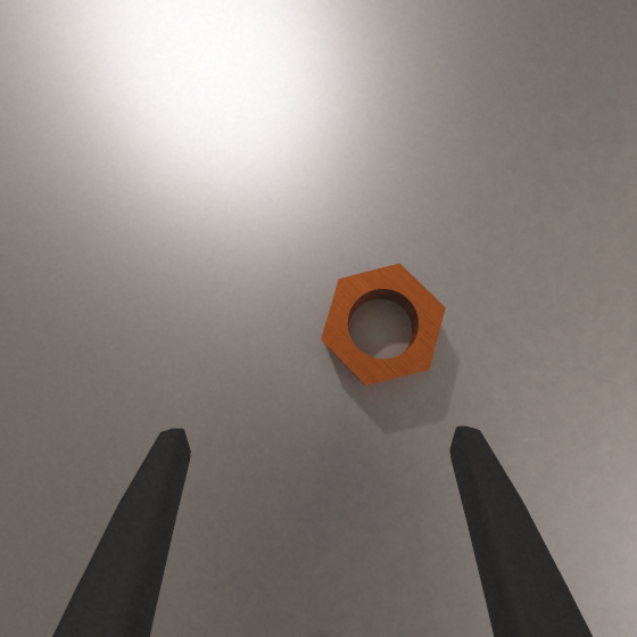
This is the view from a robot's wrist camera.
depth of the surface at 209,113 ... 20.9 cm.
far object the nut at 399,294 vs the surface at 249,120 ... The surface at 249,120.
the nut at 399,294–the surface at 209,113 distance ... 11.4 cm.
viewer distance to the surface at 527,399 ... 18.3 cm.
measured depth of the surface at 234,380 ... 19.3 cm.
